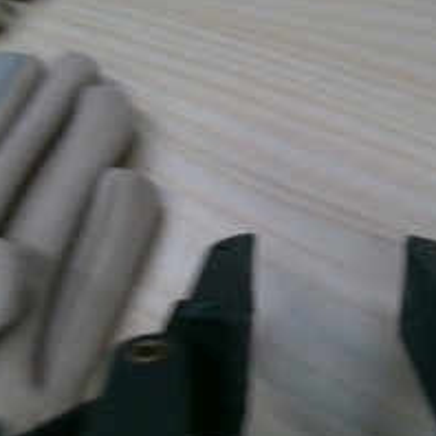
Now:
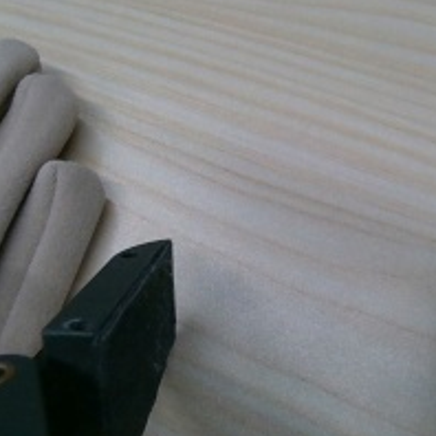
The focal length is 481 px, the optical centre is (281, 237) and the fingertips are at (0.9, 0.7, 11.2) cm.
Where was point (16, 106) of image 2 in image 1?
[79, 116]
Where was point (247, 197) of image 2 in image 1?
[289, 207]
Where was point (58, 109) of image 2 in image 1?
[117, 119]
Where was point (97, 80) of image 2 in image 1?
[151, 91]
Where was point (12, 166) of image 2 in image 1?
[77, 173]
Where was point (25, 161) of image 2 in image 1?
[88, 169]
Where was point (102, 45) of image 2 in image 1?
[155, 58]
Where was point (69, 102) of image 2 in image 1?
[126, 113]
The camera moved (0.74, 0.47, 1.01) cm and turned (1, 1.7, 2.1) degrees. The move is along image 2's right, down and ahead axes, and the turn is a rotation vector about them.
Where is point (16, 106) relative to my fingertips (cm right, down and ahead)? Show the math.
Same point in image 1: (79, 116)
Lens distortion: small
With the camera's turn undone = (79, 116) rotated by (-1, -1.7, -2.1) degrees = (59, 131)
Shift in x = 59 − 16 = 43 px
Pixels from centre = 59 − 281 = -222 px
Depth = (focal length × move right − pixels from centre × move ahead) ÷ shift = (481 × 0.74 − (-222) × 1.01) ÷ 43 = (355.94 − (-224.22)) ÷ 43 = 580.16 ÷ 43 = 13.5 cm
Right of the camera = (x − centre x) × depth ÷ focal length = (16 − 281) × 13.5 ÷ 481 = -7.4 cm
Down from the camera = (y − centre y) × depth ÷ focal length = (106 − 237) × 13.5 ÷ 481 = -3.7 cm
From the fingertips = (right, down, depth) − fingertips = (-7.4, -3.7, 13.5) − (0.9, 0.7, 11.2) = (-8.3, -4.4, 2.3) cm
Between the fingers? no
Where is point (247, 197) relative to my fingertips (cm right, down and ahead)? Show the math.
Same point in image 1: (289, 207)
Lens distortion: small
With the camera's turn undone = (289, 207) rotated by (-1, -1.7, -2.1) degrees = (274, 215)
Shift in x = 274 − 247 = 27 px
Pixels from centre = 274 − 281 = -7 px
Depth = (focal length × move right − pixels from centre × move ahead) ÷ shift = (481 × 0.74 − (-7) × 1.01) ÷ 27 = (355.94 − (-7.07)) ÷ 27 = 363.01 ÷ 27 = 13.4 cm
Right of the camera = (x − centre x) × depth ÷ focal length = (247 − 281) × 13.4 ÷ 481 = -0.9 cm
Down from the camera = (y − centre y) × depth ÷ focal length = (197 − 237) × 13.4 ÷ 481 = -1.1 cm
From the fingertips = (right, down, depth) − fingertips = (-0.9, -1.1, 13.4) − (0.9, 0.7, 11.2) = (-1.8, -1.8, 2.2) cm
Between the fingers? no
